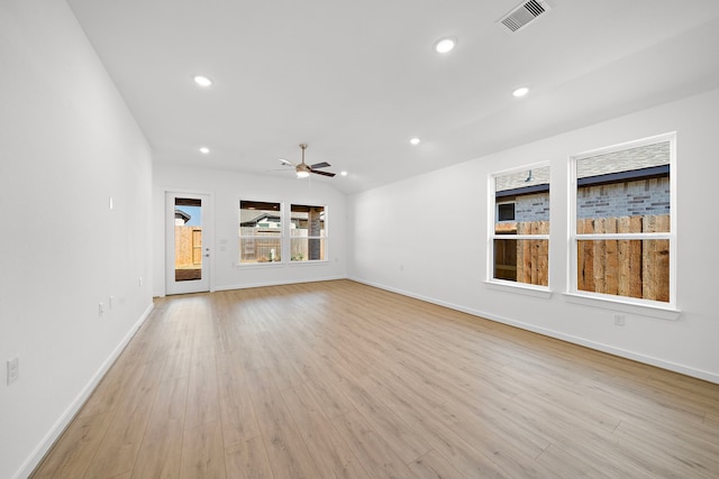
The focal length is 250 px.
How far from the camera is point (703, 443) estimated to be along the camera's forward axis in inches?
64.6

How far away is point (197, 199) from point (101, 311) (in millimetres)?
4375

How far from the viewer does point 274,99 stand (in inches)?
121

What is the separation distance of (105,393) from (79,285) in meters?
0.97

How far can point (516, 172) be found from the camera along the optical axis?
396cm

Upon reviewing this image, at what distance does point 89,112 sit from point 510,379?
4.45 m

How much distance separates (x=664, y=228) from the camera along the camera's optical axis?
2.73 metres

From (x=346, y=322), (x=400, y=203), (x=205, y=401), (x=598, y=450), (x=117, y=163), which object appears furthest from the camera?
(x=400, y=203)

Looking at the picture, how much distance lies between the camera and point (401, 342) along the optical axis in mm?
3227

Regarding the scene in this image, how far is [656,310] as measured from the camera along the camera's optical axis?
2619mm

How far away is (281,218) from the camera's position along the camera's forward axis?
23.8ft

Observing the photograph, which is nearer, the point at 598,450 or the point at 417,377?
the point at 598,450

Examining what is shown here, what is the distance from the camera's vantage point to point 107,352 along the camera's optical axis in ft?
8.38

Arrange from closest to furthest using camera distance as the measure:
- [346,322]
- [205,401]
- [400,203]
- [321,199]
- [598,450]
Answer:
1. [598,450]
2. [205,401]
3. [346,322]
4. [400,203]
5. [321,199]

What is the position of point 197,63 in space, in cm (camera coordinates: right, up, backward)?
(-156, 170, -245)

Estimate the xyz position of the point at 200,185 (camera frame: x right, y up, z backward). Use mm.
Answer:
(-3824, 1297, -6113)

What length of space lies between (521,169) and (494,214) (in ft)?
2.58

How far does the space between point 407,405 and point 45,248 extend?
267 centimetres

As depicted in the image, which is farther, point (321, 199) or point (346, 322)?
point (321, 199)

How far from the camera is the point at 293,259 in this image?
7.51 metres

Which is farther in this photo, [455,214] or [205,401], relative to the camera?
[455,214]

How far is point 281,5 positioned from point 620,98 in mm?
3412

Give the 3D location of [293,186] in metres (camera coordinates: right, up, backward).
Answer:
(-1.89, 1.52, -7.32)
